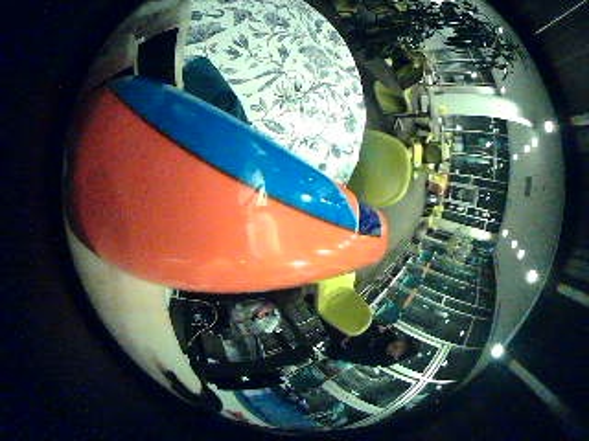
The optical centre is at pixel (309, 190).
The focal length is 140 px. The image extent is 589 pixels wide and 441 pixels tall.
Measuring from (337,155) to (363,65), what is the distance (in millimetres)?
2262

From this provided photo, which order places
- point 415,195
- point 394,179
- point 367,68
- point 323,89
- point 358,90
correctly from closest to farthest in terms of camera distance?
point 323,89 < point 358,90 < point 394,179 < point 367,68 < point 415,195

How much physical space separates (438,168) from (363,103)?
325.1cm

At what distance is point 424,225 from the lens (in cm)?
361.7

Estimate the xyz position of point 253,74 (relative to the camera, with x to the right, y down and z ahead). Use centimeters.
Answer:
(-14.2, -25.8, 25.1)

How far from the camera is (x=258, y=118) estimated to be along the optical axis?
0.925 ft

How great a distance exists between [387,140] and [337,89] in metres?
0.451

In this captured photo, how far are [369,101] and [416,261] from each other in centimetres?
378.7

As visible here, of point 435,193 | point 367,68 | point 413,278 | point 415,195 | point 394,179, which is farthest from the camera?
point 435,193

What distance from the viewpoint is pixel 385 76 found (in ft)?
6.635

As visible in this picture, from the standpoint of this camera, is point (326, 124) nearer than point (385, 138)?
Yes

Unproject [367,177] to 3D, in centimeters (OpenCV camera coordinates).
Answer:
(31.1, -4.4, 77.5)

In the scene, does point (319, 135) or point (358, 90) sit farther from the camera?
point (358, 90)

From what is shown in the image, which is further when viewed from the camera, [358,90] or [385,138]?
[385,138]

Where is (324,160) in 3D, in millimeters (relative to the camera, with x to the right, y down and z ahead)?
(33, -72, 409)

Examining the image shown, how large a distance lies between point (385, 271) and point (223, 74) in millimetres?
3820

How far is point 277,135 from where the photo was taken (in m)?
0.314

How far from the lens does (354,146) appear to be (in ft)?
1.560

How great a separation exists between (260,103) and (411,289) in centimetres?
387.7

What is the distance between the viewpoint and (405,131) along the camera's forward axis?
8.139ft

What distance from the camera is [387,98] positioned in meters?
1.874

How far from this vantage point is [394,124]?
7.608ft

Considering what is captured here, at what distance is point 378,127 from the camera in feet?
6.557
